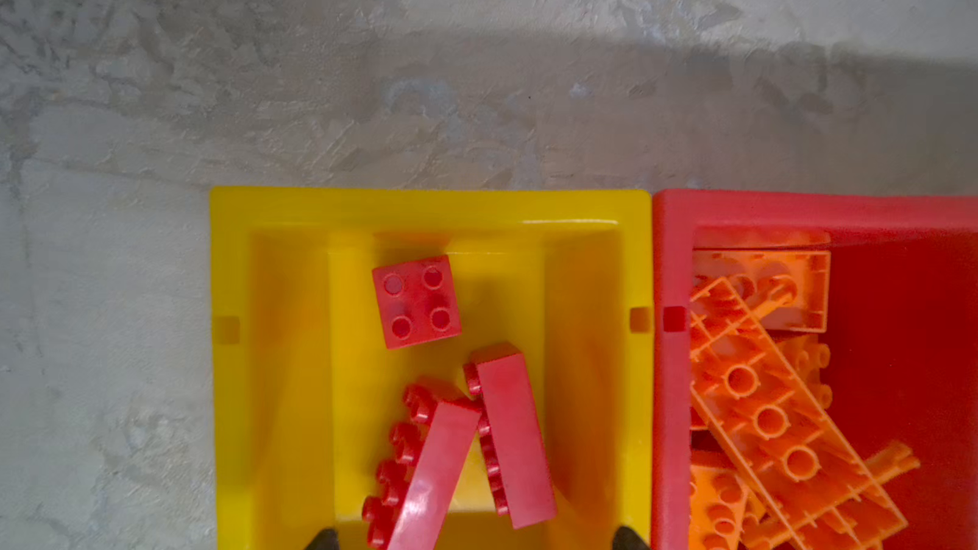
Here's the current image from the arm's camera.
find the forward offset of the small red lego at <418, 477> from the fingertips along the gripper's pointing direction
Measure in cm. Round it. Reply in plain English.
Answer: About 5 cm along the axis.
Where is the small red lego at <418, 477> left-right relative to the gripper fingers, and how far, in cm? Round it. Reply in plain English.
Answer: Estimate: 2 cm left.
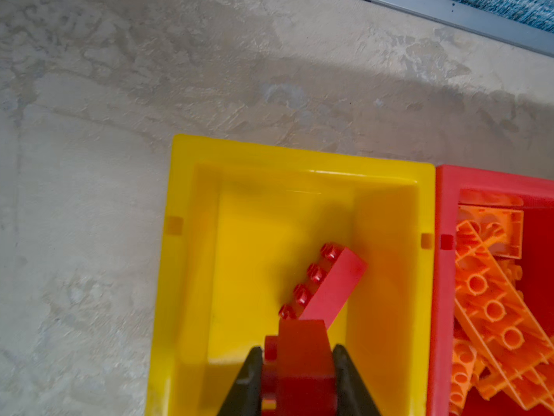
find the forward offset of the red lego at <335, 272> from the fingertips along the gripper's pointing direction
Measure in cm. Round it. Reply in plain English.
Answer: About 6 cm along the axis.
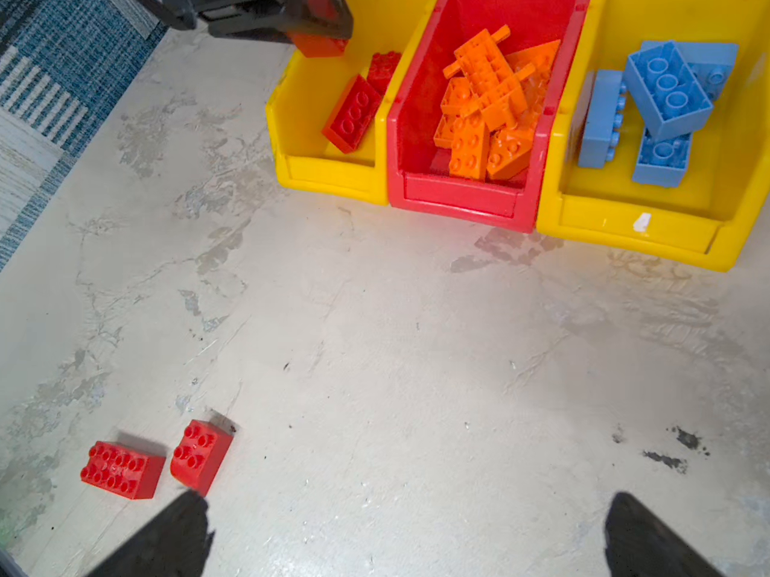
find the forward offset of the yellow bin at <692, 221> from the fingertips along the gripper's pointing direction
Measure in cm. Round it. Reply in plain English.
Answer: About 18 cm along the axis.
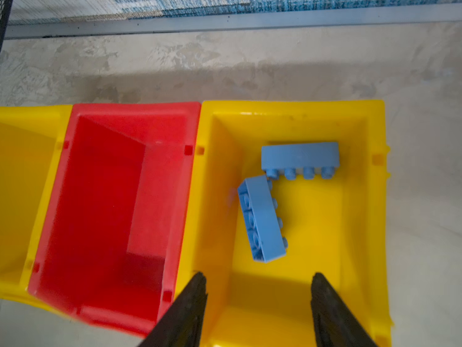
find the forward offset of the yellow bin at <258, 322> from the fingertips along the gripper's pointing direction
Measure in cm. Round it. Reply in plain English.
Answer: About 4 cm along the axis.
